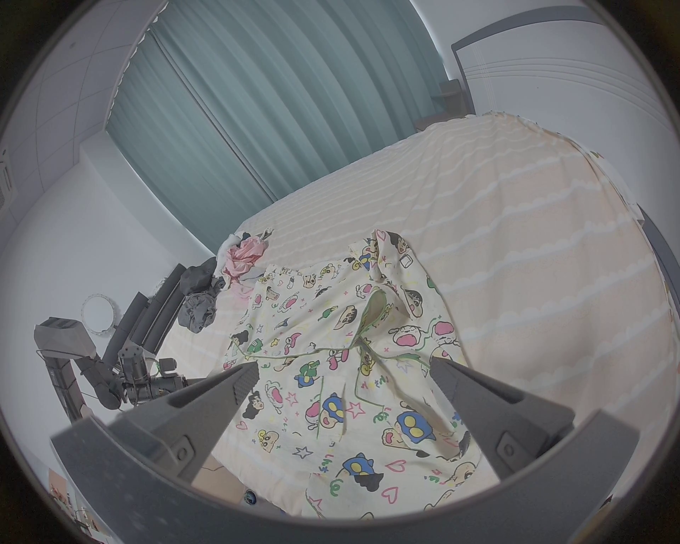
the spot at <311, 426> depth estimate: 21.4 cm.
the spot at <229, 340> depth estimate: 46.4 cm.
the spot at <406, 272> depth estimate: 30.1 cm.
